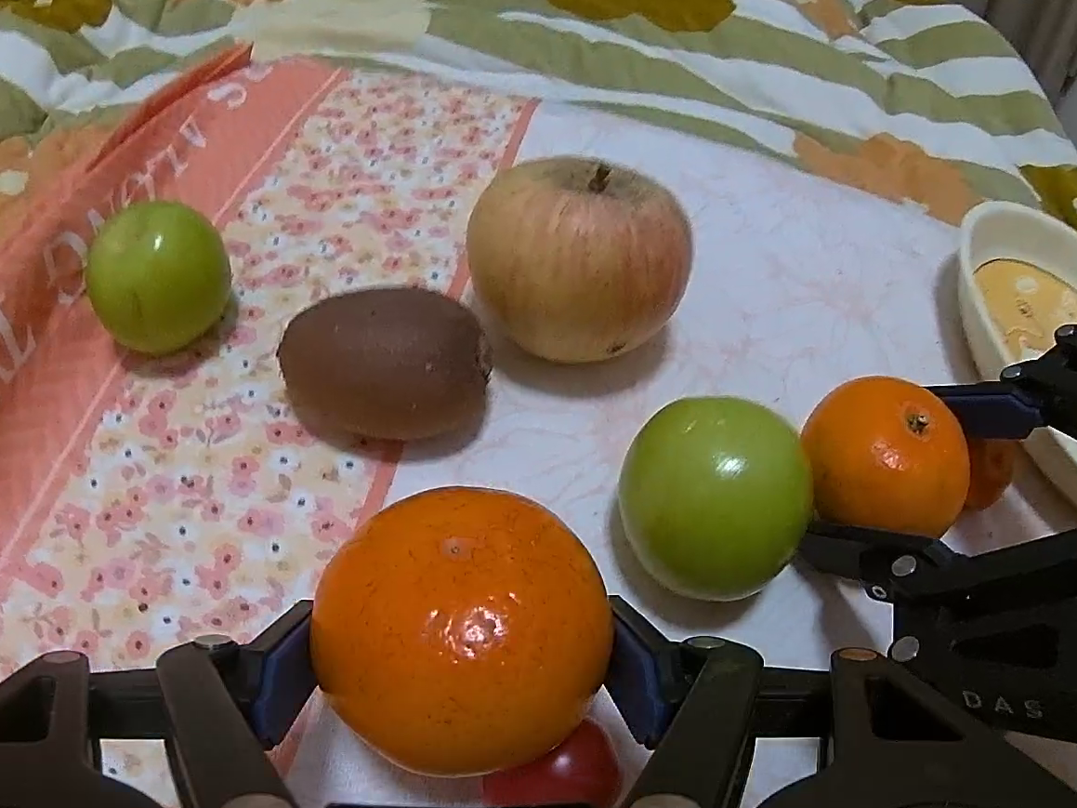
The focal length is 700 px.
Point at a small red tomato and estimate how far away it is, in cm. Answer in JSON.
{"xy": [583, 769], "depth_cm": 14.4}
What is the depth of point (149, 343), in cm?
21.9
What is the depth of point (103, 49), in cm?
71.2
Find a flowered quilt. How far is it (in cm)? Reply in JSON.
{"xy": [892, 93], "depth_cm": 65.3}
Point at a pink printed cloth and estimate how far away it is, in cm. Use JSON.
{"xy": [41, 487], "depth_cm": 20.7}
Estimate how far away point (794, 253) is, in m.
0.276
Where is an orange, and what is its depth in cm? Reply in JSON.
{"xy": [464, 614], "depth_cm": 11.6}
